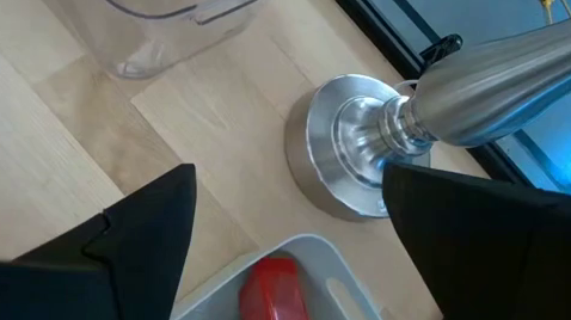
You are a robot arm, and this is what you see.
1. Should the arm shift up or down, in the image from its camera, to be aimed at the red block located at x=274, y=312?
Judging by the wrist camera, the tool tip reaches alignment with the red block located at x=274, y=312 by moving down.
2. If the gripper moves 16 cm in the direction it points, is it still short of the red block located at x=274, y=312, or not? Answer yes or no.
no
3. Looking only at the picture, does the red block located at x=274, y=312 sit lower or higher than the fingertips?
In the picture, the red block located at x=274, y=312 appears lower than the fingertips.
